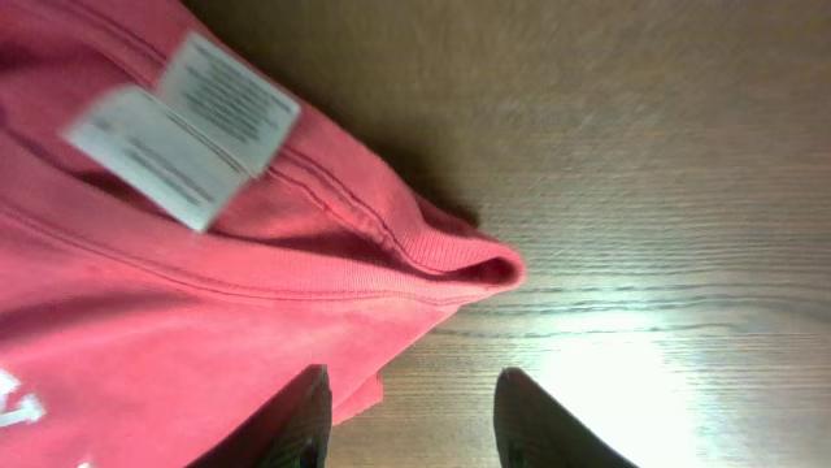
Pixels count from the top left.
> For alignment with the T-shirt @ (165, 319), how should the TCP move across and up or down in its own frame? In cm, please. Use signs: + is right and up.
[-9.9, -3.0]
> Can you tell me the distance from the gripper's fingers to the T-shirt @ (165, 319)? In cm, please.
12.2
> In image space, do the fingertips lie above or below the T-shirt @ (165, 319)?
below
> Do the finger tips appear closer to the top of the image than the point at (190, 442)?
yes
